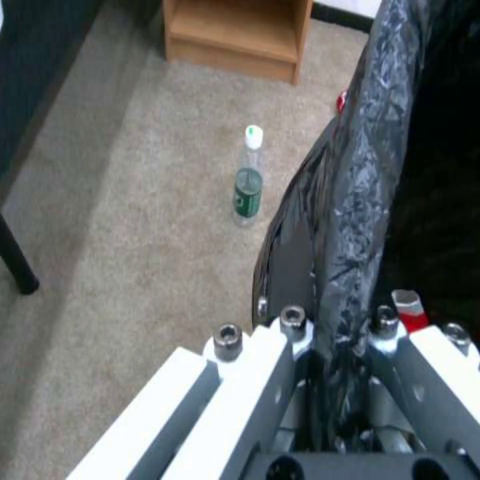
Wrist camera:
<question>How wide do my fingers need to spread to hold the small bottle at 249,181? Use m.</question>
<answer>0.050 m</answer>
<question>i need the depth for the small bottle at 249,181
Use m.</question>
<answer>0.650 m</answer>
